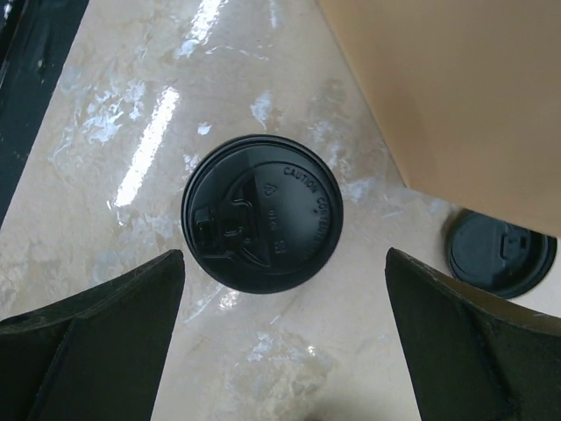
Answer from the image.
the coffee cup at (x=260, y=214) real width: 8.8 cm
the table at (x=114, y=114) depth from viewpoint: 25.7 cm
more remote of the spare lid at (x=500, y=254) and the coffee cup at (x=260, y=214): the spare lid
